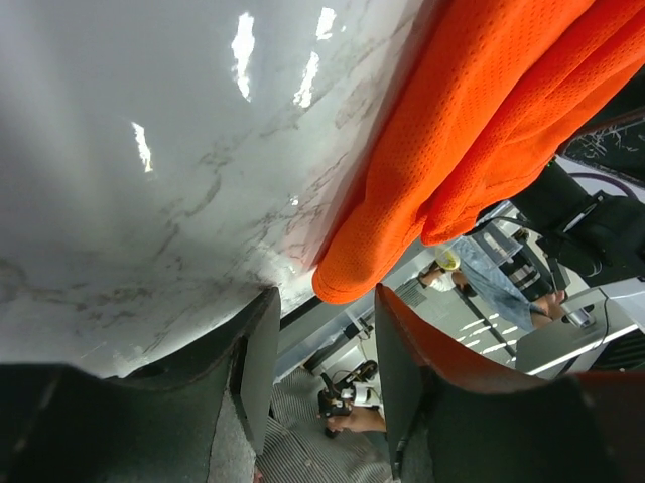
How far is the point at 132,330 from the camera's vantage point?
3.67 inches

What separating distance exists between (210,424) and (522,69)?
0.096m

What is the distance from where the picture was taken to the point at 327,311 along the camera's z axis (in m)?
0.299

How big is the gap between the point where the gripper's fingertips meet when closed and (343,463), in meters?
0.836

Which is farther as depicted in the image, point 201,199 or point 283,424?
point 283,424

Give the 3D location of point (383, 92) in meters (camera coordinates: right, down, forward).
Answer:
(0.011, -0.030, 0.078)

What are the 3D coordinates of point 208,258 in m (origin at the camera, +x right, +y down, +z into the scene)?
(-0.027, 0.003, 0.088)

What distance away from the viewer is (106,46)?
0.115 feet

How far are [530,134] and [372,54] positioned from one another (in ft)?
0.318

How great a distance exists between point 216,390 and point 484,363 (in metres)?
0.050

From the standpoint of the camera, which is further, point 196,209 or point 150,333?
point 150,333

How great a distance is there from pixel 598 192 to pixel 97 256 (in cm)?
47.8

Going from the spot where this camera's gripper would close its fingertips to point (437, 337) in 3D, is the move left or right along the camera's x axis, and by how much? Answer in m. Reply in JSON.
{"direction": "right", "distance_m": 0.027}

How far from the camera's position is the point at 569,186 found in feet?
1.333

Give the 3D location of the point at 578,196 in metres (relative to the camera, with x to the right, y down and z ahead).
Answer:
(0.259, -0.048, 0.405)

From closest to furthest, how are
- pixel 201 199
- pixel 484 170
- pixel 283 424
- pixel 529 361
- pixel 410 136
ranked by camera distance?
pixel 201 199 < pixel 410 136 < pixel 484 170 < pixel 283 424 < pixel 529 361

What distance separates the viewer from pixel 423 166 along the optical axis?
3.73 inches

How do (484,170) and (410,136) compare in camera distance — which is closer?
(410,136)

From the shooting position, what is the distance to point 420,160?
9.3 centimetres

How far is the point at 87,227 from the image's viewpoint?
0.053 metres

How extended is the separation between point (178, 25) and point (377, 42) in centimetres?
3.5

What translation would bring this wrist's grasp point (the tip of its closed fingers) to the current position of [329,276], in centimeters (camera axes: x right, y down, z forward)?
(0.2, -0.6, 0.1)

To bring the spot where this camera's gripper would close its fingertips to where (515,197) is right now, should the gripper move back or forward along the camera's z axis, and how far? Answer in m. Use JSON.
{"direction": "forward", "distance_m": 0.285}

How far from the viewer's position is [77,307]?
68 millimetres

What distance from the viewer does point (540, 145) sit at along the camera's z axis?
191 millimetres

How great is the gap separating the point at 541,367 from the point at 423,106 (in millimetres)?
1105

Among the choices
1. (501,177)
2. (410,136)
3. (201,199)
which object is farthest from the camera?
(501,177)
